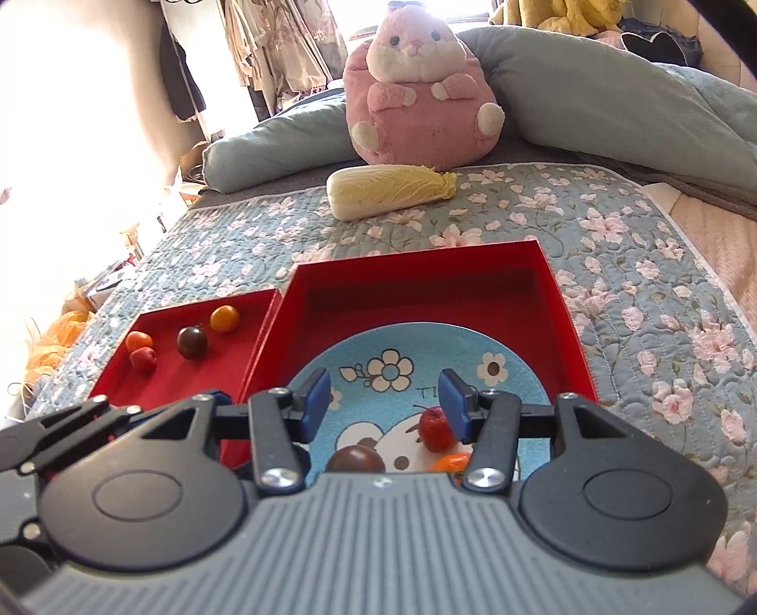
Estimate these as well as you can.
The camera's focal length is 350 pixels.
Q: Depth to the shallow red tray, please. Report lengths in cm. A rough figure will do. Don't use digits.
A: thirty-five centimetres
Q: Which is nearer to us in this shot, the pink plush hamster or the dark brown fruit?
A: the dark brown fruit
Q: Please compare the blue plate and the deeper red box and say which is nearer to the camera.
A: the blue plate
Q: Please tell me whether the grey-blue duvet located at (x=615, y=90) or the flowered quilt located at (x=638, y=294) is farther from the camera.
A: the grey-blue duvet
